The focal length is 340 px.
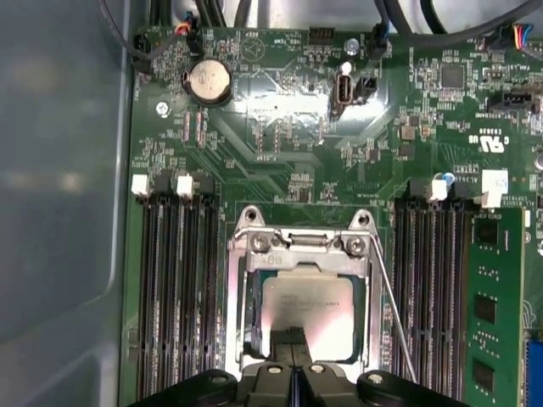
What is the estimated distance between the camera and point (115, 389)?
0.165m

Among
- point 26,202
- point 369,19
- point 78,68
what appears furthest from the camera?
point 369,19

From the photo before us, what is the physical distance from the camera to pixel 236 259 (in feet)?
0.540

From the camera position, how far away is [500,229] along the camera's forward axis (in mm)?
144

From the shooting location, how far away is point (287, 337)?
0.147 meters

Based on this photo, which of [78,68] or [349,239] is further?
[349,239]

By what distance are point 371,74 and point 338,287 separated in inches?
4.24

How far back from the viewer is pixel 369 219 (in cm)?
16.6

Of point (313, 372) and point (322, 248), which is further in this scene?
point (322, 248)

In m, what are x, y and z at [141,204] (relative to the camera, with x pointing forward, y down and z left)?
(0.157, -0.001, 0.060)

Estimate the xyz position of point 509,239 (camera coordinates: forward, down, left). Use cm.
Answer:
(13.9, 1.4, -10.0)

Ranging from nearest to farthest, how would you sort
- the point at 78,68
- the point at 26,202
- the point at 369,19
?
1. the point at 26,202
2. the point at 78,68
3. the point at 369,19

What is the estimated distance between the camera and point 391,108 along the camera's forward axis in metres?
0.170

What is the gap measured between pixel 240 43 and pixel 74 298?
0.461 ft

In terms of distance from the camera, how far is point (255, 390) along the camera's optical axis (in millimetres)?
97

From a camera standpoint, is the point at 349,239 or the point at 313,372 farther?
the point at 349,239

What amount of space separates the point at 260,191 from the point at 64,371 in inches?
4.34

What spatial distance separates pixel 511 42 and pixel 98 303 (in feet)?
0.746

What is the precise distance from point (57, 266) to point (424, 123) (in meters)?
0.174

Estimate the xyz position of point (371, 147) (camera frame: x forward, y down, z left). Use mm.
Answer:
(169, -30, -51)

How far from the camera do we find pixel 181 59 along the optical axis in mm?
171

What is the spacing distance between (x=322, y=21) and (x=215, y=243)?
0.134 m

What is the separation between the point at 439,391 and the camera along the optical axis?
0.526 feet
